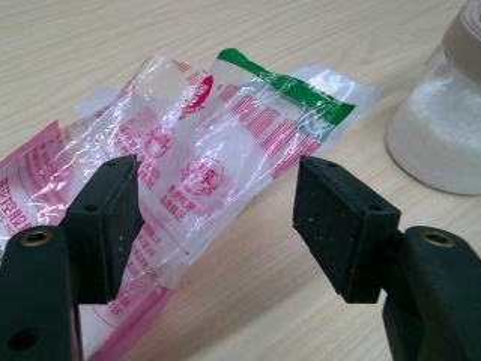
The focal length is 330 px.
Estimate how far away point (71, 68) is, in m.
0.305
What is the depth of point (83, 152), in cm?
17.5
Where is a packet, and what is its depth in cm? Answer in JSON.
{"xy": [179, 151], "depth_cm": 16.2}
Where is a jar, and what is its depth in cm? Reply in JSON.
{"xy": [456, 128], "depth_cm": 18.5}
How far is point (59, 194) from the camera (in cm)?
16.8
